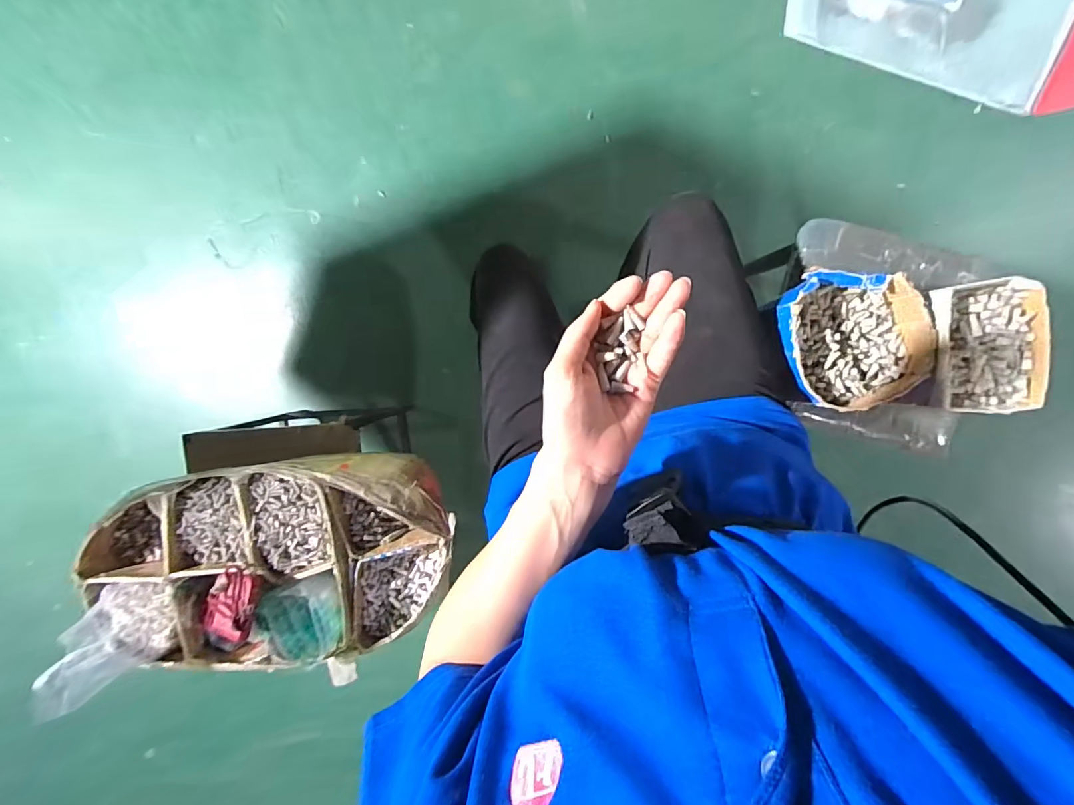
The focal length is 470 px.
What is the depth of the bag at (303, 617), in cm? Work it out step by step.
Edges: (305, 577), (305, 665)
Real size ≈ 12.5 cm
Size in the image = 665 − 577 = 88 px
Distance = focal length × real size / size in the image = 470 × 12.5 / 88 = 66.8 cm
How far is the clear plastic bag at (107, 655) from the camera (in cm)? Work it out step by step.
Edges: (31, 690), (172, 605)
Real size ≈ 22.6 cm
Size in the image = √((172 − 31)² + (690 − 605)²) = 165 px
Distance = focal length × real size / size in the image = 470 × 22.6 / 165 = 64.4 cm
